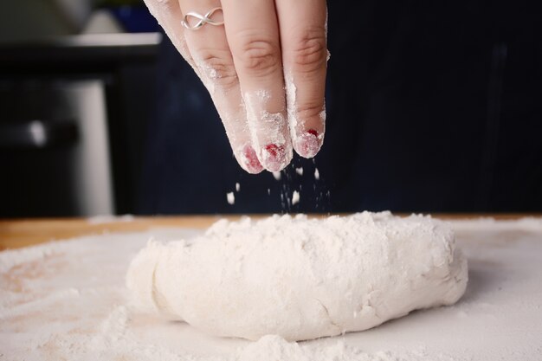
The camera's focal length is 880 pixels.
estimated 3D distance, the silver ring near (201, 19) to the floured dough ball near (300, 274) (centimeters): 11.9
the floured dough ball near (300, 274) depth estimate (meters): 0.383
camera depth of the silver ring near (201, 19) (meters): 0.380
